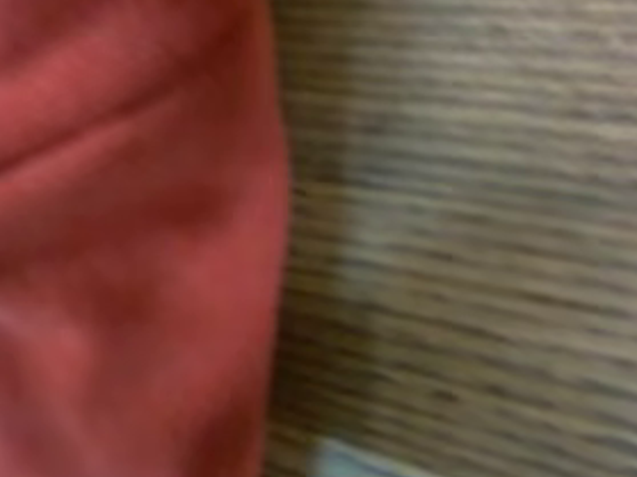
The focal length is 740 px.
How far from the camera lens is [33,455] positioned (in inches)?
4.61

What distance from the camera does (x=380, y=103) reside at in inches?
3.91

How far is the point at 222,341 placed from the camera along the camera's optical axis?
0.352ft

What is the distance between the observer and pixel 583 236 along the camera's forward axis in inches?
3.74

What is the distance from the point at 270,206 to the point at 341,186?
10 mm

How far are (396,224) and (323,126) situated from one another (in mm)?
16

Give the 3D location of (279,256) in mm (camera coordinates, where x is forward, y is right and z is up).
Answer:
(106, -6, -3)

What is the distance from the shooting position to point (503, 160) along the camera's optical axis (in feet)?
0.315

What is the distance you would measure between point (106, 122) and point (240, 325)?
35mm

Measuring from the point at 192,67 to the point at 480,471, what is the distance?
0.217ft

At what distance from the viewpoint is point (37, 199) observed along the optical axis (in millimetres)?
105

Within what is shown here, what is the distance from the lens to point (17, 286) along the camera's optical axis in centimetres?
10.9

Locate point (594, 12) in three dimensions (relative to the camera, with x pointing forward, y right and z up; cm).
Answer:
(9.1, 2.9, 2.4)

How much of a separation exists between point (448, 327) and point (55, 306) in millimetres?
57

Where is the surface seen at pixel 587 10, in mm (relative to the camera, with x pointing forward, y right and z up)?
(91, 28, 25)

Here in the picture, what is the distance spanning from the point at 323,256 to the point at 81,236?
35 millimetres

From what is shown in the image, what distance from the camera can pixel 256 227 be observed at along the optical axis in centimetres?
10.5

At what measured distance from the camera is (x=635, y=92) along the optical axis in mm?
91
